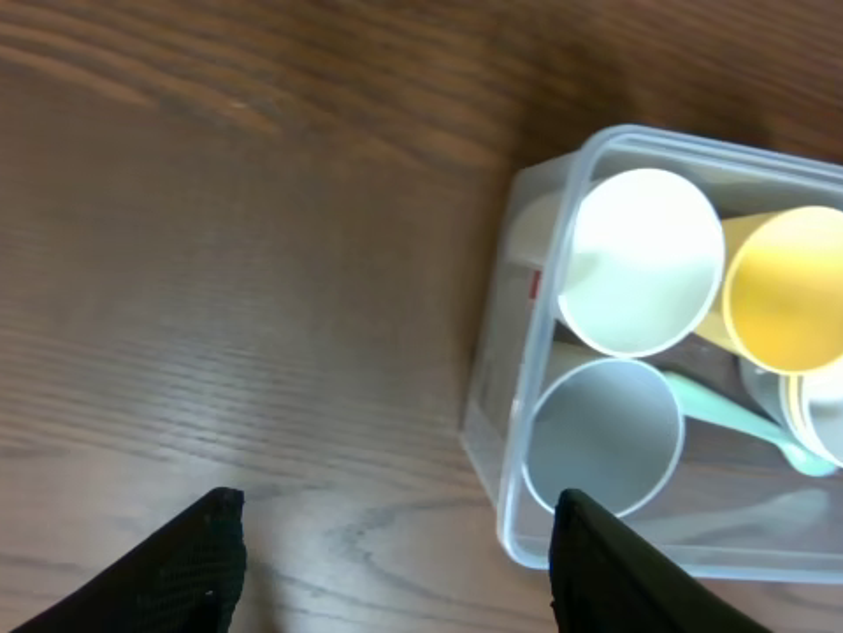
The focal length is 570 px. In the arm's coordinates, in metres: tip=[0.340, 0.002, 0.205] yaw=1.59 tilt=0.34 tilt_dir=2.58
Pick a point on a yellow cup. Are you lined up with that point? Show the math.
Yellow cup: pixel (792, 313)
Spot straight below the gripper: (310, 311)
Gap right in the picture ≈ 0.227 m
Gap up in the picture ≈ 0.006 m
Picture right, in the arm's axes = (cos(yaw), sin(yaw)) = (cos(1.59), sin(1.59)) = (-0.019, 1.000)
Picture up, in the arm's axes = (-sin(yaw), cos(yaw)) = (-1.000, -0.019)
Move = gap right × picture right + gap up × picture up = 0.227 × (-0.019, 1.000) + 0.006 × (-1.000, -0.019) = (-0.010, 0.227) m
Target = tip + move = (0.340, 0.002) + (-0.010, 0.227) = (0.330, 0.229) m
Length of the move = √((-0.010)² + 0.227²) = 0.227 m
Lined up (within 0.02 m)? 0.227 ≥ 0.02, so no
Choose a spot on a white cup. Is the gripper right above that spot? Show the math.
White cup: pixel (640, 271)
Spot straight below the gripper: (310, 311)
Gap right in the picture ≈ 0.137 m
Gap up in the picture ≈ 0.027 m
Picture right, in the arm's axes = (cos(yaw), sin(yaw)) = (cos(1.59), sin(1.59)) = (-0.019, 1.000)
Picture up, in the arm's axes = (-sin(yaw), cos(yaw)) = (-1.000, -0.019)
Move = gap right × picture right + gap up × picture up = 0.137 × (-0.019, 1.000) + 0.027 × (-1.000, -0.019) = (-0.030, 0.136) m
Target = tip + move = (0.340, 0.002) + (-0.030, 0.136) = (0.310, 0.138) m
Length of the move = √((-0.030)² + 0.136²) = 0.139 m
Lined up (within 0.02 m)? 0.139 ≥ 0.02, so no
